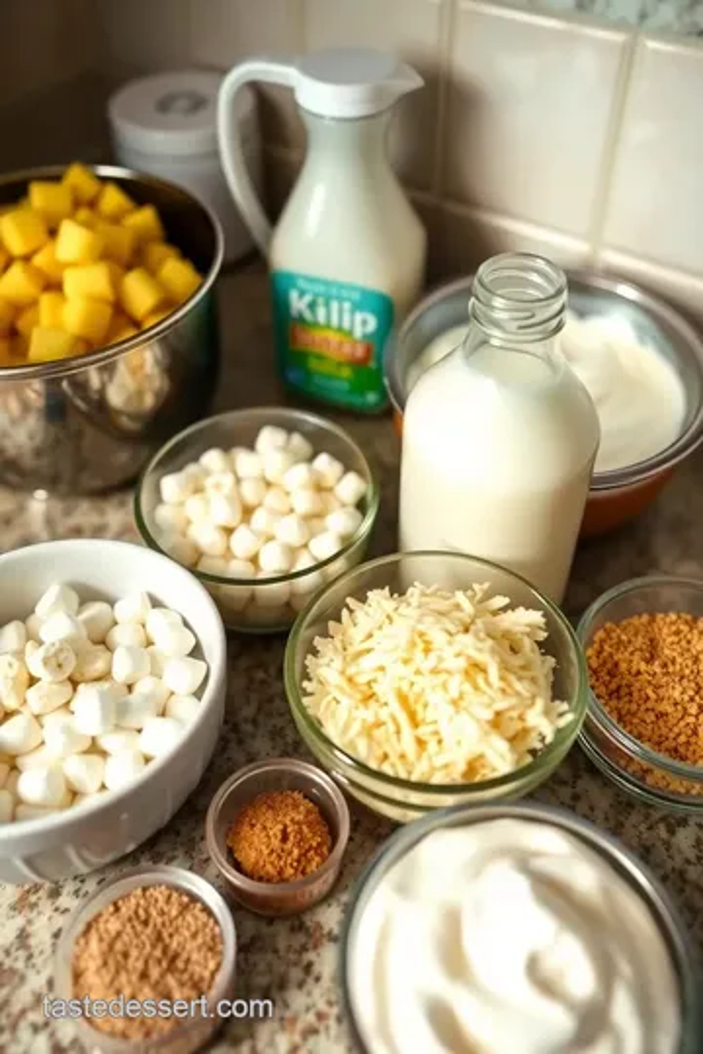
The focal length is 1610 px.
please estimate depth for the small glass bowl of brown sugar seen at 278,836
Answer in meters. 0.693
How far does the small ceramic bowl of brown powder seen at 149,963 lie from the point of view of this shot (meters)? 0.650
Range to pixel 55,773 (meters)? 0.690
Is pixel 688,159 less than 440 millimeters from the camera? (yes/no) no
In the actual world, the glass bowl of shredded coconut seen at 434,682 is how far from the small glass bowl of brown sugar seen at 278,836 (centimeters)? 9.4
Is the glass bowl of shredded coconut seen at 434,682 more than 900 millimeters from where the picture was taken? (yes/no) no
